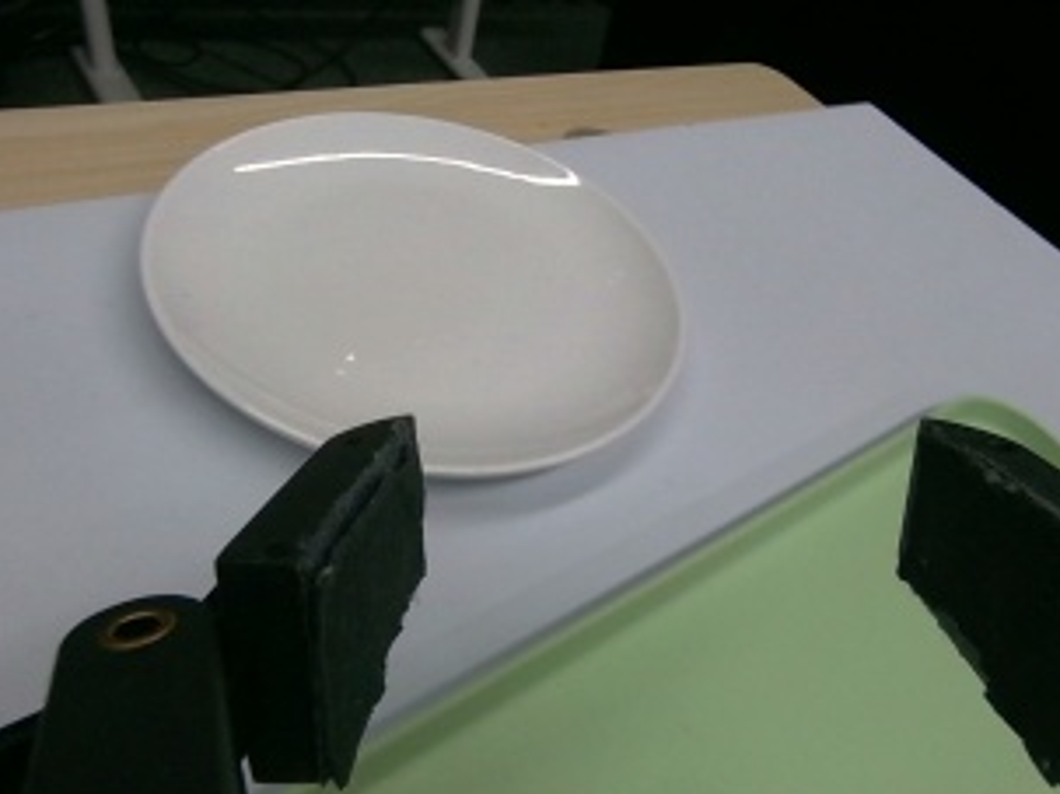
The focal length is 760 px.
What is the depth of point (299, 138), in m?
0.322
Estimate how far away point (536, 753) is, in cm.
20.4
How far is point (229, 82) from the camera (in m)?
1.477
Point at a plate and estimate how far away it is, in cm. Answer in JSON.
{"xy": [393, 271], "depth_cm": 30.9}
